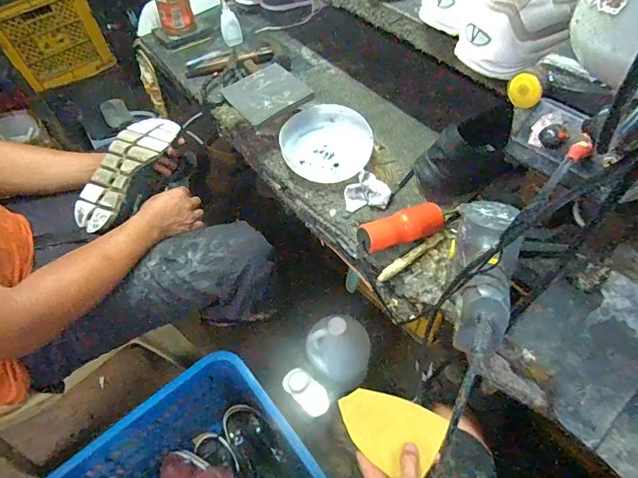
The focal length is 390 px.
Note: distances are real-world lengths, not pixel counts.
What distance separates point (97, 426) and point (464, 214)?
114.5 cm

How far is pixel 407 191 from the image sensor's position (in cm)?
63.4

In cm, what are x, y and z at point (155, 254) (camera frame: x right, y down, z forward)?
(-28.0, 2.7, 66.2)

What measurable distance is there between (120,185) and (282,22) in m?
0.60

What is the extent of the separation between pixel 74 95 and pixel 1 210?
1050 mm

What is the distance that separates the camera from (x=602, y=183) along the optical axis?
30.0cm

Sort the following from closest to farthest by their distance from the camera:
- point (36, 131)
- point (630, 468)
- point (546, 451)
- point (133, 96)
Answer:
point (630, 468), point (546, 451), point (36, 131), point (133, 96)

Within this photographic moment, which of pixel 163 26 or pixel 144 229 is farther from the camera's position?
pixel 163 26

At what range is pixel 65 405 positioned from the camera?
1024 mm

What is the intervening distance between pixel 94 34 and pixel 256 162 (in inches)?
48.34

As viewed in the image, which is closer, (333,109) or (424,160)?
(424,160)

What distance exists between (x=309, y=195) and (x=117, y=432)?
2.173ft

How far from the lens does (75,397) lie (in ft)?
3.44

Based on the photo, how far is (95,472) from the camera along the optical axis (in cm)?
79.1

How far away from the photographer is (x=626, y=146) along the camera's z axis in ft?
0.90

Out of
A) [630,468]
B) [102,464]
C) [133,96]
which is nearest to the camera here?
[630,468]

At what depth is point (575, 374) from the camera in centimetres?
45.0

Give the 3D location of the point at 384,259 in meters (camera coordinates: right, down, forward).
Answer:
(0.093, 0.029, 0.554)

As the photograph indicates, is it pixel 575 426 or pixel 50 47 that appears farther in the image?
pixel 50 47

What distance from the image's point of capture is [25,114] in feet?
4.38

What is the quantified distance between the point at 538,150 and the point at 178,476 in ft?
3.17

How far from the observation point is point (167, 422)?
2.911 feet

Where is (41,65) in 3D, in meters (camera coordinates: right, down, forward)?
(-0.991, -0.620, 1.368)
